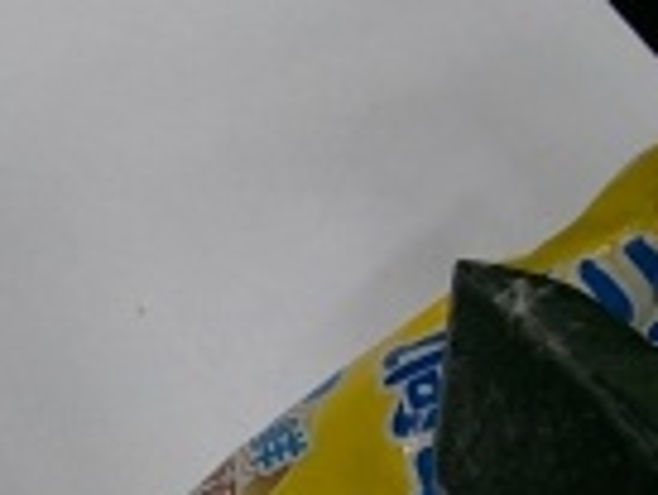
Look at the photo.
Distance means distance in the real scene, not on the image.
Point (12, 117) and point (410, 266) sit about 15.3 cm from each other.
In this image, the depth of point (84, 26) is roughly 34.2 cm.
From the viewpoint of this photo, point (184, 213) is 32.5 cm away.
